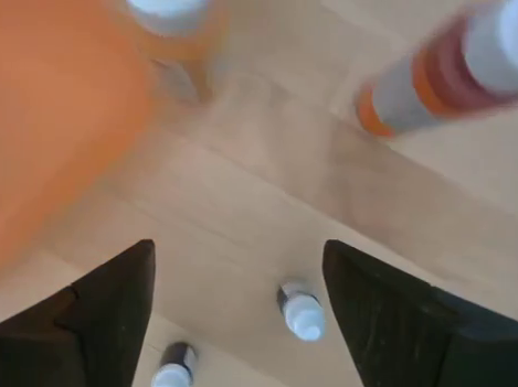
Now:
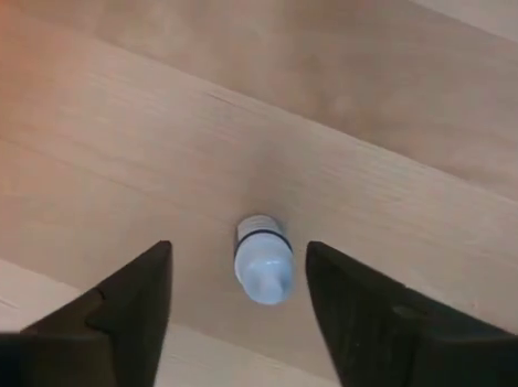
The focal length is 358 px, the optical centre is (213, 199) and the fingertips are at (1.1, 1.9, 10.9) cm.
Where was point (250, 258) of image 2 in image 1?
[297, 312]
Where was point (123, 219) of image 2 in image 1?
[202, 271]
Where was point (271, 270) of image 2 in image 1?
[311, 321]
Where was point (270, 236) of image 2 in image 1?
[309, 297]
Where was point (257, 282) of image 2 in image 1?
[303, 329]
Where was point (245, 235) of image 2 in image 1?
[289, 293]
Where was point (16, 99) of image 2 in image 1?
[145, 179]
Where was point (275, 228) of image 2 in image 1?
[309, 290]
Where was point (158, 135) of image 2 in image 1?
[236, 216]
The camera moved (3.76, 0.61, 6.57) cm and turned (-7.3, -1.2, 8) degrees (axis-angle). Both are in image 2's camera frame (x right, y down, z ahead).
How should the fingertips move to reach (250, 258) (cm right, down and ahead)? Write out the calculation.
Match in image 1: (297, 312)
Lens distortion: small
Corrected for the turn = (297, 312) rotated by (7.3, 1.2, -8) degrees = (314, 251)
Parallax in x = 314 - 250 = 64 px
Pixels from centre = 314 - 213 = 101 px
Depth = (focal length * move right - pixels from centre * move ahead) / parallax = (358 * 3.76 - 101 * 6.57) / 64 = (1346.08 - 663.57) / 64 = 682.51 / 64 = 10.7 cm
Right of the camera = (x - centre x) * depth / focal length = (250 - 213) * 10.7 / 358 = 1.1 cm
Down from the camera = (y - centre y) * depth / focal length = (258 - 199) * 10.7 / 358 = 1.8 cm
Offset = (right, down, depth) - fingertips = (1.1, 1.8, 10.7) - (1.1, 1.9, 10.9) = (0.0, -0.1, -0.2) cm
Between the fingers? yes
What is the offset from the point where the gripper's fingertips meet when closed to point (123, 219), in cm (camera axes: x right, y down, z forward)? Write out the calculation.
Match in image 1: (202, 271)
Lens distortion: small
Corrected for the turn = (202, 271) rotated by (7.3, 1.2, -8) degrees = (216, 225)
Parallax in x = 216 - 123 = 93 px
Pixels from centre = 216 - 213 = 3 px
Depth = (focal length * move right - pixels from centre * move ahead) / parallax = (358 * 3.76 - 3 * 6.57) / 93 = (1346.08 - 19.71) / 93 = 1326.37 / 93 = 14.3 cm
Right of the camera = (x - centre x) * depth / focal length = (123 - 213) * 14.3 / 358 = -3.6 cm
Down from the camera = (y - centre y) * depth / focal length = (219 - 199) * 14.3 / 358 = 0.8 cm
Offset = (right, down, depth) - fingertips = (-3.6, 0.8, 14.3) - (1.1, 1.9, 10.9) = (-4.7, -1.1, 3.4) cm
Between the fingers? no
